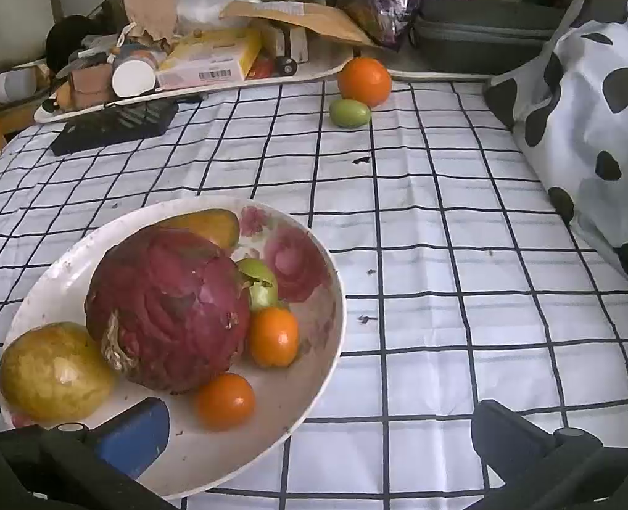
<question>What's the camera depth reading for pixel 211,180 (cm)? Round it.</question>
<answer>38 cm</answer>
<question>Estimate how far from the lens pixel 548,121 is. Measure in cm. Round it.</question>
<answer>32 cm</answer>
<question>At what distance from the camera does pixel 229,499 appear (cm)? Round it.</question>
<answer>19 cm</answer>
<question>Next: pixel 79,111 or pixel 189,400, which is closer to the camera?</question>
<answer>pixel 189,400</answer>
<question>Please tell me whether pixel 254,507 or pixel 98,155 is farther from the camera.</question>
<answer>pixel 98,155</answer>
<question>How far apart are pixel 229,499 and pixel 548,121 in real space, point to point (cm)? Round it.</question>
<answer>34 cm</answer>
